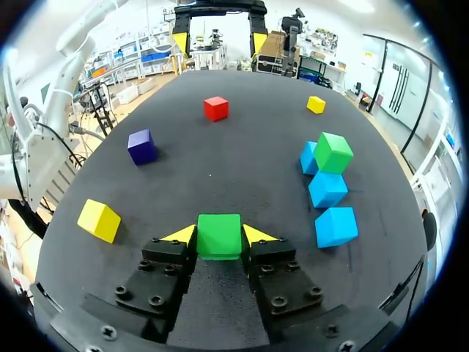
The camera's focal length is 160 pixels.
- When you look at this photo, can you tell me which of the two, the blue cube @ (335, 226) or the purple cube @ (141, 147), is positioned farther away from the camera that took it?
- the purple cube
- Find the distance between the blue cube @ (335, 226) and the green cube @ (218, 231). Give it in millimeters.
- 96 mm
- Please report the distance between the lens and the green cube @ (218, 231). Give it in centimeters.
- 9.8 cm
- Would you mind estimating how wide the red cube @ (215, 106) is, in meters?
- 0.039 m
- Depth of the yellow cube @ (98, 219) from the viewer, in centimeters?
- 9.6 cm
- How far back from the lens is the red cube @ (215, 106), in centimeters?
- 22.8 cm
